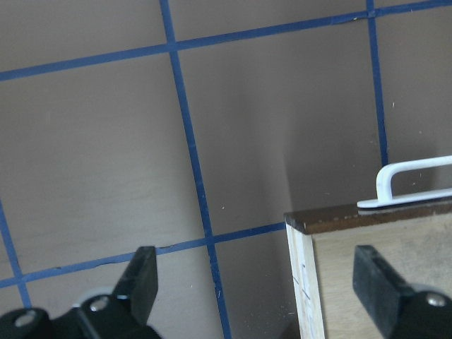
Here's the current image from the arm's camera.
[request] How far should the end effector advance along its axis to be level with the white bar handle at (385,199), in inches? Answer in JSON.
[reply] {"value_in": 4.9}
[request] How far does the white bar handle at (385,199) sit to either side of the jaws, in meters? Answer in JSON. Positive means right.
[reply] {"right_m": 0.117}
